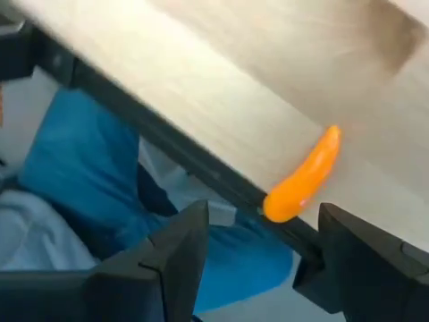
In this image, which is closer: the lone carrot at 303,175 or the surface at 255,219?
lone carrot at 303,175
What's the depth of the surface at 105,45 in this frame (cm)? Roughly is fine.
15
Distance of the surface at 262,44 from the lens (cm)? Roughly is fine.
11
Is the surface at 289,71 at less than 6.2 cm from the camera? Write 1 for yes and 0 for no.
0
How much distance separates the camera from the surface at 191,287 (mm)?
82
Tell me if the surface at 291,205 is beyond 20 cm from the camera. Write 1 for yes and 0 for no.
0
